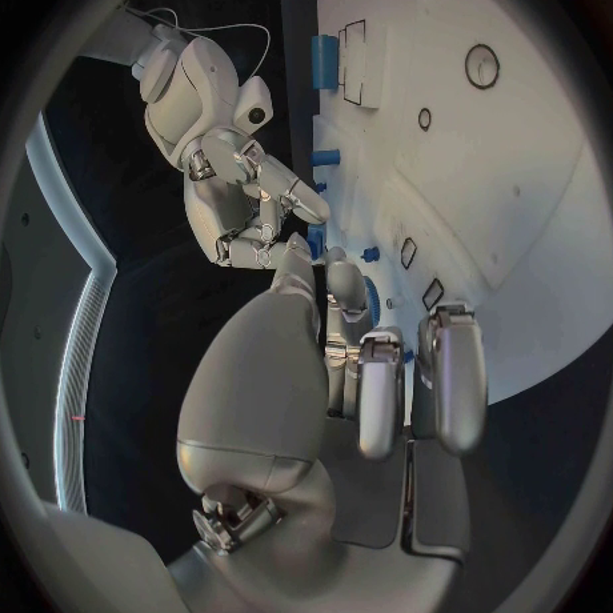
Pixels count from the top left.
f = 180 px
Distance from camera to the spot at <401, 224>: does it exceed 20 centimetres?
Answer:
No.
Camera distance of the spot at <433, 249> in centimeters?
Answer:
10.9 centimetres.
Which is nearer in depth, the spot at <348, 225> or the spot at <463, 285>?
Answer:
The spot at <463, 285>.
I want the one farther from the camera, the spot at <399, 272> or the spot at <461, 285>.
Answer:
The spot at <399, 272>.
